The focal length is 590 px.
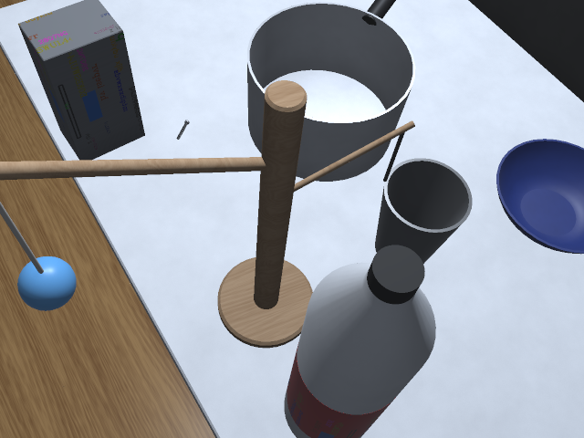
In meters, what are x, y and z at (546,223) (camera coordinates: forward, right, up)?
(0.727, 0.315, -0.005)

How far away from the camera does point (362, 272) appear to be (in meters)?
0.36

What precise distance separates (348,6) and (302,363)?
1.610 feet

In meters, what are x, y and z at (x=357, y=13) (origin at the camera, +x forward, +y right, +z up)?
(0.745, 0.083, 0.262)

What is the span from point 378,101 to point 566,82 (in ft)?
0.95

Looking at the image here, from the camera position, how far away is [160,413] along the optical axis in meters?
1.31

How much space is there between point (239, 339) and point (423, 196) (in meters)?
0.24

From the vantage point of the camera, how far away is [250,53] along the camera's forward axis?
69.8 centimetres

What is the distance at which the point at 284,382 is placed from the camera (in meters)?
0.60

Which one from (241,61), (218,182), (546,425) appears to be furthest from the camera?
(241,61)

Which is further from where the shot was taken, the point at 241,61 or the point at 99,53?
the point at 241,61

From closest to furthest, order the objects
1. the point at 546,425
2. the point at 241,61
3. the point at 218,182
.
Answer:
the point at 546,425 → the point at 218,182 → the point at 241,61

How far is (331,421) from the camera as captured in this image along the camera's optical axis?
1.529 feet

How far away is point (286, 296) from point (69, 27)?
0.36 meters

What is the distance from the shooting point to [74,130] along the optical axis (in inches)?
26.50

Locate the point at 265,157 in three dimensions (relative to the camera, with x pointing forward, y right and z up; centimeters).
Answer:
(41.0, -1.9, 4.3)

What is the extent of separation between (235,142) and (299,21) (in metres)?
0.18

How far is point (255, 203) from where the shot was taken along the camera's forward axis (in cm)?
71.3

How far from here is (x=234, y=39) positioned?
860mm

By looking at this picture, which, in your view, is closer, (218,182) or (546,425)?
(546,425)

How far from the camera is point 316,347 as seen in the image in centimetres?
38.1

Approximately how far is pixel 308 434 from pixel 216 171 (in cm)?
27.6
